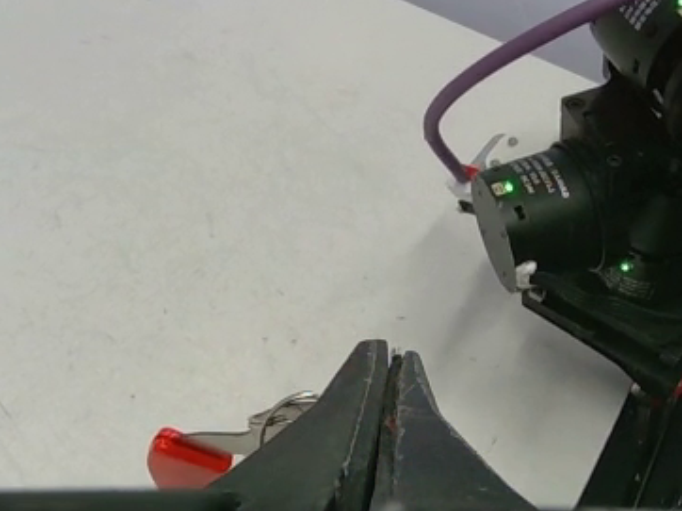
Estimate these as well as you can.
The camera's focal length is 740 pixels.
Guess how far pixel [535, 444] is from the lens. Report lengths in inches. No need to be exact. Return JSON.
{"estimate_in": 17}

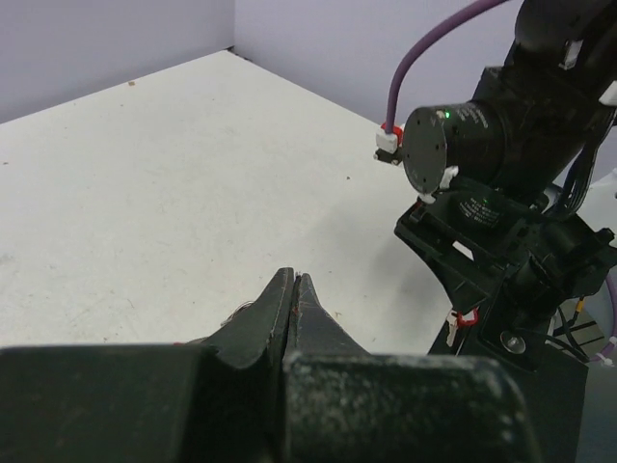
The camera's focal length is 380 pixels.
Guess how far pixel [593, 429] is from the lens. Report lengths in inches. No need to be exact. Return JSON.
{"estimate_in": 16}

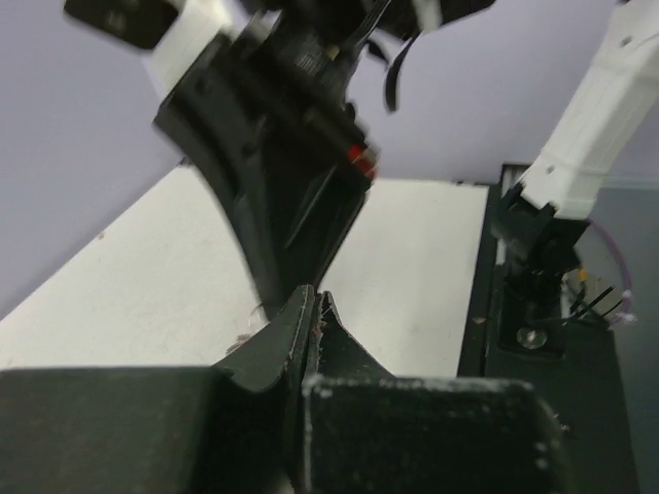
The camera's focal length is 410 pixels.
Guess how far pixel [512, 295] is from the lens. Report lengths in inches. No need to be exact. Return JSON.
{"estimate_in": 20}

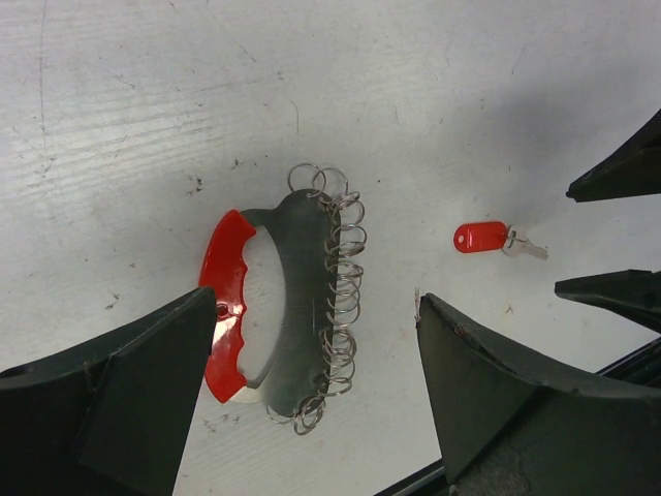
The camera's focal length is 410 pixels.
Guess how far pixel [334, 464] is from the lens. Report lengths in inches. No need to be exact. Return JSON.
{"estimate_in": 12}

